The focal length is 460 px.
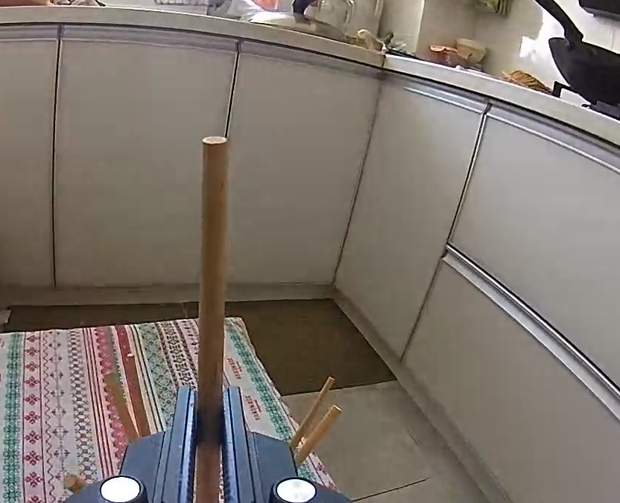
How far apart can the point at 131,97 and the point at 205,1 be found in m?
0.584

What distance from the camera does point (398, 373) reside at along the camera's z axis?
118.5cm

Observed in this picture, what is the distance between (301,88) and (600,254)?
2.578 ft

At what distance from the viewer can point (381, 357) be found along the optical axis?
1.270 meters

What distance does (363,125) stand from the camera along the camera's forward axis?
1.233 meters

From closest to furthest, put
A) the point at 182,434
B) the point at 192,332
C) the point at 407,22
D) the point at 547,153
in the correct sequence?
the point at 182,434, the point at 192,332, the point at 547,153, the point at 407,22

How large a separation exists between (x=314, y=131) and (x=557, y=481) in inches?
38.62

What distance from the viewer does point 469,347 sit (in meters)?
0.932

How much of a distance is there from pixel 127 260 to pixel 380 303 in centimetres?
67.4

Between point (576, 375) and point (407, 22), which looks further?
point (407, 22)

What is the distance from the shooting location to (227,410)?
10.9 centimetres

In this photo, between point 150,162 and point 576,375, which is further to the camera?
point 150,162

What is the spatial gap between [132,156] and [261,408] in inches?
27.99

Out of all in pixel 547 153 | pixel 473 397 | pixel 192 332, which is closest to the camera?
pixel 192 332

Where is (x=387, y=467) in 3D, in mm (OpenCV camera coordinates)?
(185, 456, 907)

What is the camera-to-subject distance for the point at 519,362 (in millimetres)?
811

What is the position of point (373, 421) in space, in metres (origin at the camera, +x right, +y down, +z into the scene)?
(0.162, 0.394, 1.031)

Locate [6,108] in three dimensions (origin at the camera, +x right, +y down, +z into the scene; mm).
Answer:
(-640, -334, 809)

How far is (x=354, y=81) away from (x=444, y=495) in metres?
1.020

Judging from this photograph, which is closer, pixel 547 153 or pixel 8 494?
pixel 8 494

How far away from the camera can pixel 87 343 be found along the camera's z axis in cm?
55.4

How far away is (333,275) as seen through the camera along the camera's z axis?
1.435 meters

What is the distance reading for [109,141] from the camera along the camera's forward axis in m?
0.957
